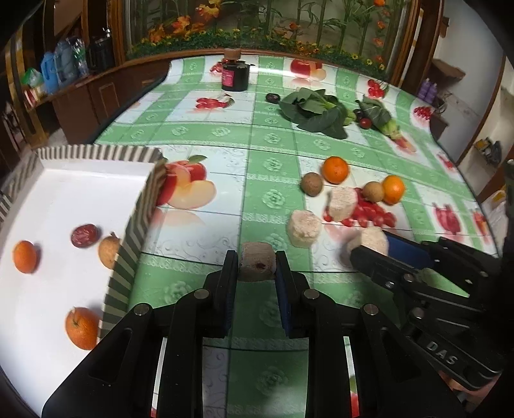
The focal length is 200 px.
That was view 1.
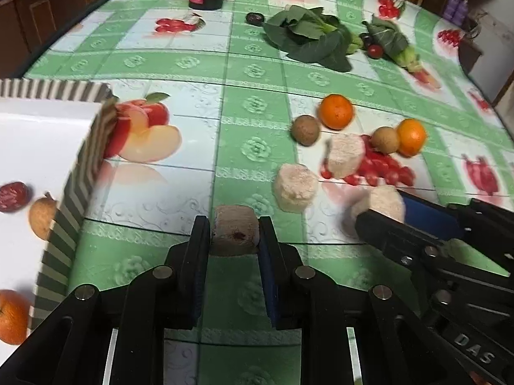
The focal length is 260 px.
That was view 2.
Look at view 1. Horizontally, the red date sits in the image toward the left.
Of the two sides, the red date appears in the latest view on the left.
